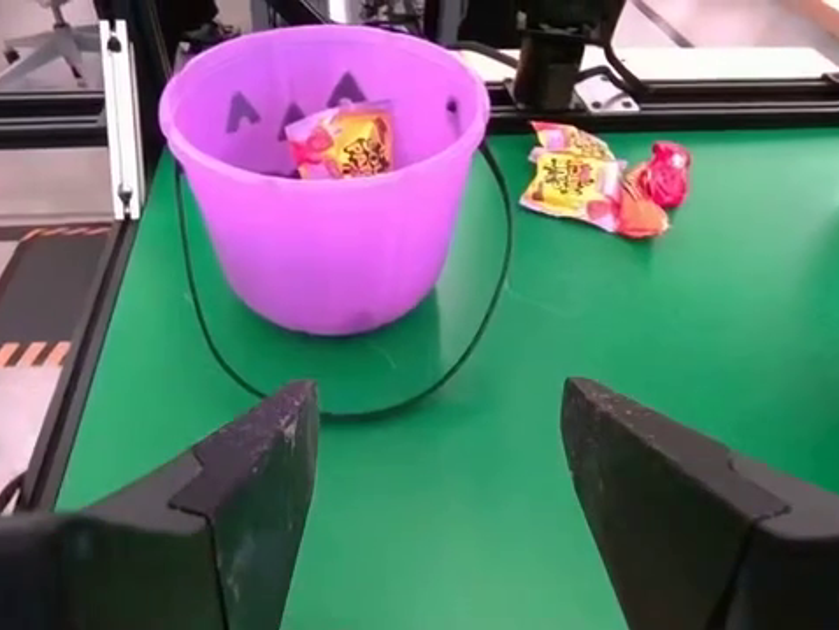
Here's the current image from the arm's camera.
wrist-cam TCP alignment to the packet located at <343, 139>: 39 millimeters left; 30 millimeters up.
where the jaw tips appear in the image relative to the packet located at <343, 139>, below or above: Below.
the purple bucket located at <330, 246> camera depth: 279 millimeters.
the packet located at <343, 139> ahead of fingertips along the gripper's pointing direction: 298 millimeters.
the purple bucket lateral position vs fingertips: 37 millimeters left.
